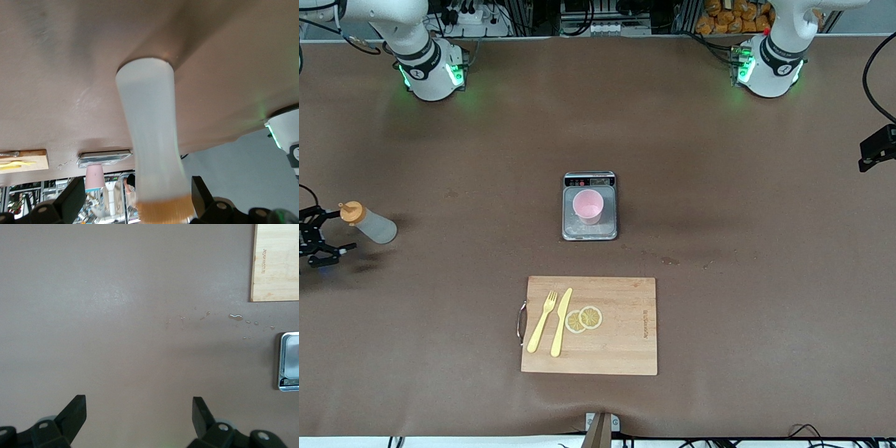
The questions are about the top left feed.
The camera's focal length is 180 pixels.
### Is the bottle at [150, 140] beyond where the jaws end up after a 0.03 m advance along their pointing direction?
No.

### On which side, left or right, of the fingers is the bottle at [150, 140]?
Right.

